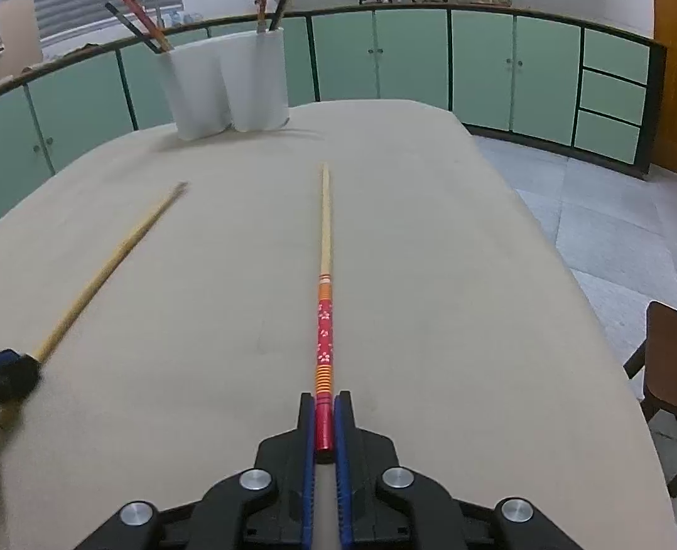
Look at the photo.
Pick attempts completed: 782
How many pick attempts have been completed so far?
So far, 782 pick attempts have been completed.
How much distance separates the camera from the tabletop near column 449, row 255 (centimeters)? Digits only.
20.0
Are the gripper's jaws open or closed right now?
Nearly closed, around a chopstick
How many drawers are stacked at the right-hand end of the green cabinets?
There are three drawers stacked there.
How far is the spot at pixel column 576, row 194 from where the picture was taken (centimeters)? Digits only.
141.2
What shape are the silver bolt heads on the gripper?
Round
What is the Euclidean distance between the white holder near column 230, row 79 and the tabletop near column 449, row 255 (centimeters)? Digits only.
34.3
